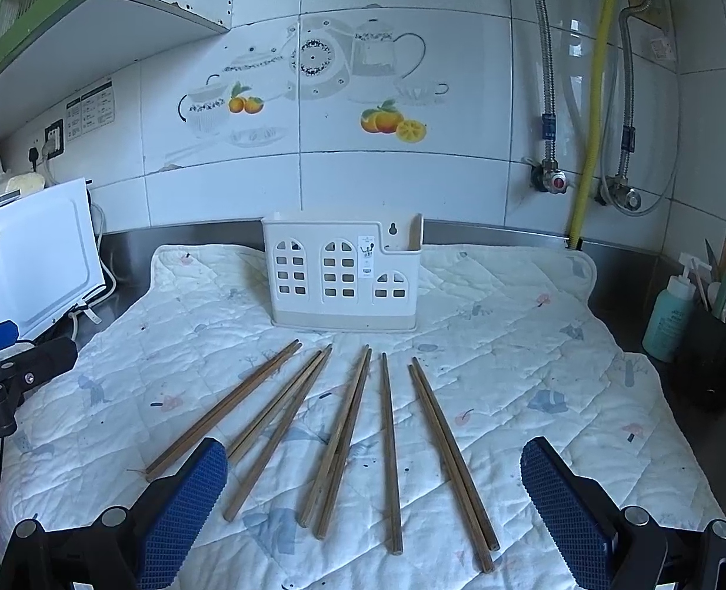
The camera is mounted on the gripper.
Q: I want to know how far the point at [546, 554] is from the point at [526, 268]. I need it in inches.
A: 17.4 inches
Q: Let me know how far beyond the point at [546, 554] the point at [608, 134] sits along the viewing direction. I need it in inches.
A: 10.4 inches
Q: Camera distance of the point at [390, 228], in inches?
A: 18.5 inches
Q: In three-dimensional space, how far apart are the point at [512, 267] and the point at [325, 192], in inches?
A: 12.6 inches
